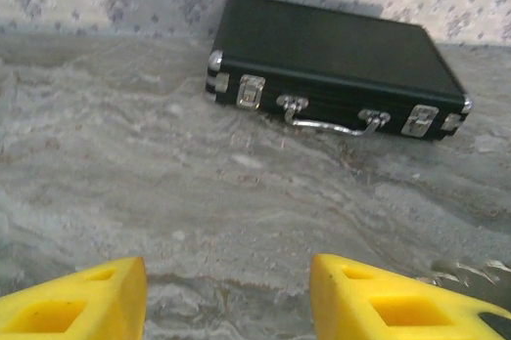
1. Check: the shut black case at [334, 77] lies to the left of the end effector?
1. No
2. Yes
1. No
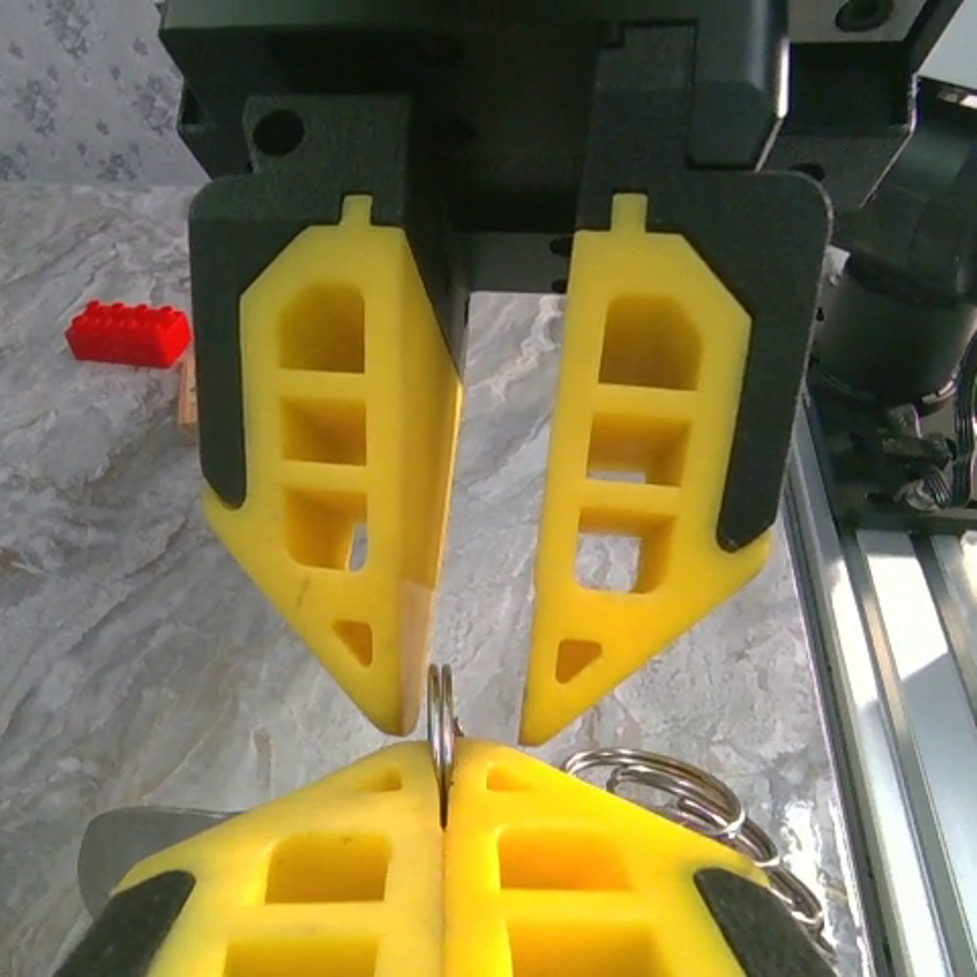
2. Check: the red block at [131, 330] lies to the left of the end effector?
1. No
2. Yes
2. Yes
